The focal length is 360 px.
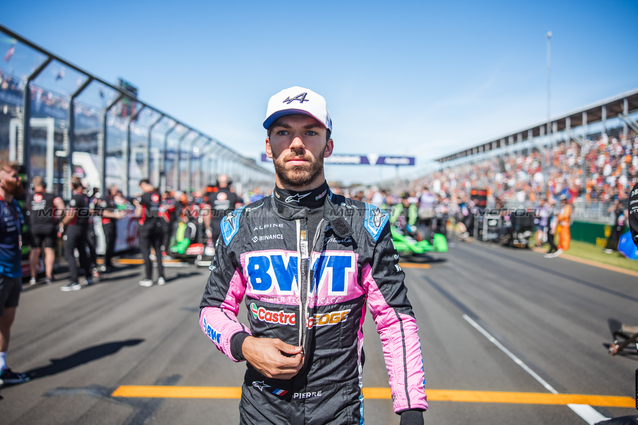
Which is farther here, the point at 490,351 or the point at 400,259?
the point at 400,259

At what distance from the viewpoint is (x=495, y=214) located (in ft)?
46.8

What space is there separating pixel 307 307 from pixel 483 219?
50.9 feet

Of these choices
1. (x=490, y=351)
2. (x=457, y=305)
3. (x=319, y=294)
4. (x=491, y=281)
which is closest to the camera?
(x=319, y=294)

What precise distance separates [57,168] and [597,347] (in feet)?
34.4

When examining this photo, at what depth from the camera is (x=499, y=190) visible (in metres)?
23.5

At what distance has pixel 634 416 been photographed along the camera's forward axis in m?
1.78

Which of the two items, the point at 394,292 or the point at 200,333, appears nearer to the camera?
the point at 394,292

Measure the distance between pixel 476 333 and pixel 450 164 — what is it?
31212 mm

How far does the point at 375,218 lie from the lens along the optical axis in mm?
1532

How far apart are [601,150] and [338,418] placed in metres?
20.4

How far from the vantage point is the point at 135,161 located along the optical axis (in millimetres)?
11586

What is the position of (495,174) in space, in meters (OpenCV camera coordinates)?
(12.55, -2.73, 25.61)

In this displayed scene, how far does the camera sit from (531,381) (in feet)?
11.2

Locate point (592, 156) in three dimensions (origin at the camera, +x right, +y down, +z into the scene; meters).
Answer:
(12.82, -2.62, 16.86)

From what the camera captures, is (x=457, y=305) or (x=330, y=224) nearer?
(x=330, y=224)

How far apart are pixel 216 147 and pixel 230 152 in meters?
2.60

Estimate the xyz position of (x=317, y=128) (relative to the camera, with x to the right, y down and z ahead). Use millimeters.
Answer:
(-5, -335, 1439)

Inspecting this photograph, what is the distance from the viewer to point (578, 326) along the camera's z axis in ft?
16.2

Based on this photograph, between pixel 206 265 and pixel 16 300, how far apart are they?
530 cm

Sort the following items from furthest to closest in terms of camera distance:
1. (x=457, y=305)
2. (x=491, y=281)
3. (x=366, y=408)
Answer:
(x=491, y=281) > (x=457, y=305) > (x=366, y=408)

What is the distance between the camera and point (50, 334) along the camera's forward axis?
14.3 feet

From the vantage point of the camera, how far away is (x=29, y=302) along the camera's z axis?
5586 millimetres
